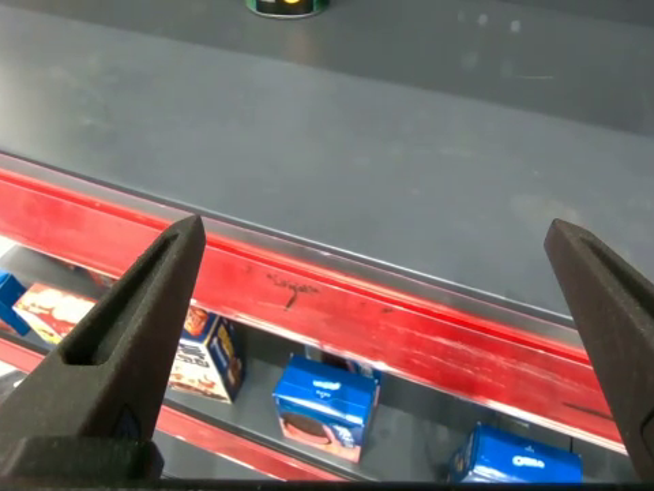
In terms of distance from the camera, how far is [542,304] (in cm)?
17.8

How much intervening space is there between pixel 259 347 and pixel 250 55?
1.305 feet

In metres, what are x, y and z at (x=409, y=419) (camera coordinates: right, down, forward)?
(0.104, 0.217, 0.550)

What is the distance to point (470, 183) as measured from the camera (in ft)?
0.74

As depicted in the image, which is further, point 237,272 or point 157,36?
point 157,36

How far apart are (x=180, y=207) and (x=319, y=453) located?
0.41 meters

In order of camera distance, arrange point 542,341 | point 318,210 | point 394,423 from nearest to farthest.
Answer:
1. point 542,341
2. point 318,210
3. point 394,423

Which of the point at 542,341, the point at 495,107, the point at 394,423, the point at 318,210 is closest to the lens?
the point at 542,341

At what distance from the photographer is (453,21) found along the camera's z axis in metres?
0.34

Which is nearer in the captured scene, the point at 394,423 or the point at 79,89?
the point at 79,89

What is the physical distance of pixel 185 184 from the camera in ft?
0.74

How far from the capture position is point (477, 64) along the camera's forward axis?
29.8 cm

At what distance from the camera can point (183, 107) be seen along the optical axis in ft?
0.88

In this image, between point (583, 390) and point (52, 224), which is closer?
point (583, 390)

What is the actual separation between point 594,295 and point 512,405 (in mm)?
112

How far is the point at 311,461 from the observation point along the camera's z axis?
52.6 centimetres

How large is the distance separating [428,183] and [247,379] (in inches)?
17.06

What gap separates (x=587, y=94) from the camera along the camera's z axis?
275mm

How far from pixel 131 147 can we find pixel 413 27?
22.1cm

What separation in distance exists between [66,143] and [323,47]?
6.95 inches

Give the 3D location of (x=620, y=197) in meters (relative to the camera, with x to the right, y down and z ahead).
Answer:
(0.148, -0.024, 0.216)

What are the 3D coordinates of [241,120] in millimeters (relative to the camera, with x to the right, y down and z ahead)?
(-49, -72, 261)

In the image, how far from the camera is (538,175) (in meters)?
0.23
